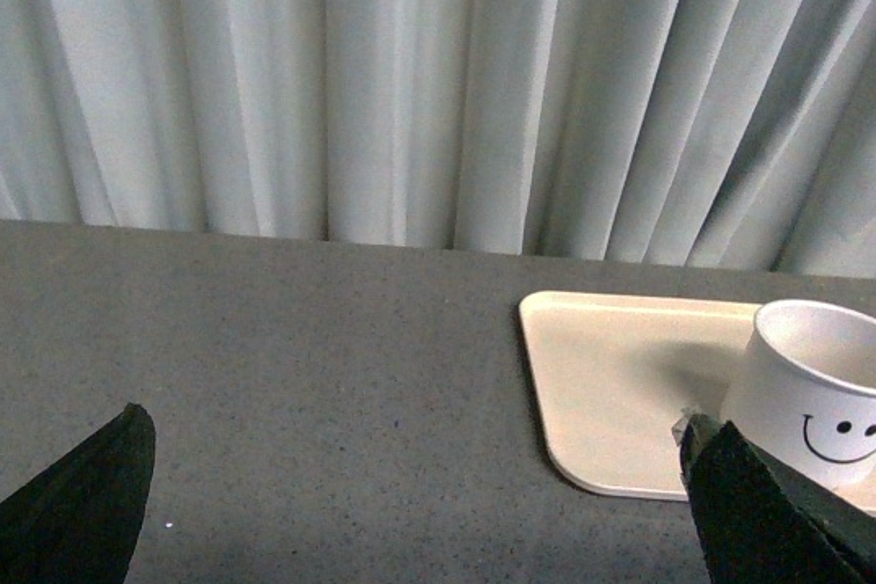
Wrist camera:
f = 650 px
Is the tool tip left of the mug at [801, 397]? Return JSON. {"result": true}
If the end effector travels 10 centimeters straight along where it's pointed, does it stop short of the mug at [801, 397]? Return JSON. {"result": true}
